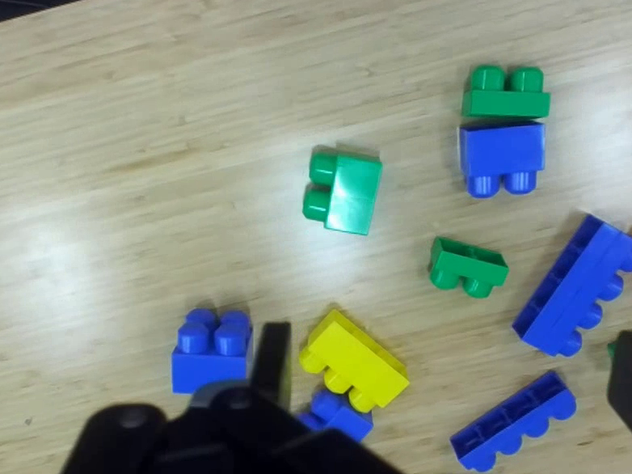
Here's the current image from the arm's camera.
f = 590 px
Q1. Would a gripper entering from the left border of the photo reach the long bricks at 580,293 sooner than one entering from the right border?
A1. no

Q2. If the photo were flipped upside down, which of the green block at 469,268 or the chunkier green brick at 354,195 would end up nearer the top edge?
A2. the green block

Q3. In a photo editor, should I drag the green block at 469,268 left or right to bring it horizontally closer to the long bricks at 580,293?
A3. right

Q4. Moving rightward in the image from the green block at 469,268, is the gripper heading away from or toward the chunkier green brick at 354,195?
A4. away from

